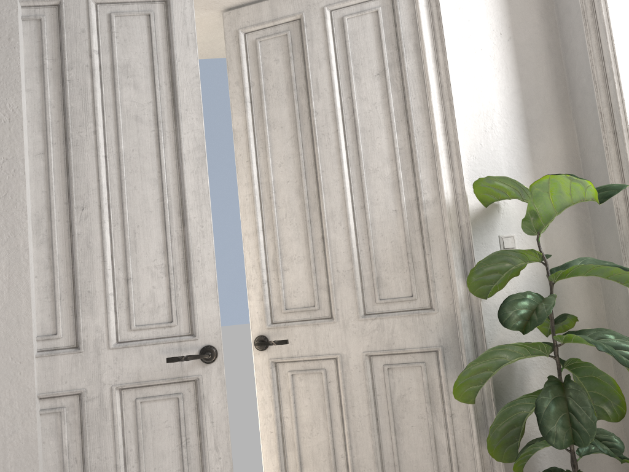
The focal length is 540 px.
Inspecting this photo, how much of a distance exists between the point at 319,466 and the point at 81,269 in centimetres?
146

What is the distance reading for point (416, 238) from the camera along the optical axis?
2.62 metres

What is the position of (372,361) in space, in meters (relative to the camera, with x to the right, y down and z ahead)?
(0.28, 0.58, 2.64)

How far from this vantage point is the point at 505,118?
2648 millimetres

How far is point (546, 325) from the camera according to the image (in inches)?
93.4

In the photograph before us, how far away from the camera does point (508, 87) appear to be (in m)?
2.67

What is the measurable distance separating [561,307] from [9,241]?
8.23ft

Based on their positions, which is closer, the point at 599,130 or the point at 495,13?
the point at 599,130

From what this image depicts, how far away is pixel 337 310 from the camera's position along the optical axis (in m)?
2.69

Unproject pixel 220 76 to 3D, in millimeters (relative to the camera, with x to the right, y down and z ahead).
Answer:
(-6832, -11890, 39467)

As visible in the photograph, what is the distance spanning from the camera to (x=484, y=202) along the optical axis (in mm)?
2513

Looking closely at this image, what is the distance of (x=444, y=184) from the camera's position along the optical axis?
256 cm

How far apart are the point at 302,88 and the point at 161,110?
75 cm

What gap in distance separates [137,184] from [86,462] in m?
1.21

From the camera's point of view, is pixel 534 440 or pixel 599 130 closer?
pixel 534 440

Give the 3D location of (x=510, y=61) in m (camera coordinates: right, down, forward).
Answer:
(0.96, -0.88, 2.69)

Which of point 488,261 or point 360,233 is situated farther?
point 360,233

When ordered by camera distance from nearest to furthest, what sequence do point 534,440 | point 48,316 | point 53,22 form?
point 534,440, point 48,316, point 53,22

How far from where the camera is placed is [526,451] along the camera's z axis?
214 cm

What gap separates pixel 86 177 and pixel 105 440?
115cm

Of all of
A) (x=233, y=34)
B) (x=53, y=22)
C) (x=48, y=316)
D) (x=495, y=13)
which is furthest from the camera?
(x=233, y=34)

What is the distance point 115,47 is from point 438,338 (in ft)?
6.65

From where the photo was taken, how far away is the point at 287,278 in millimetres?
2802
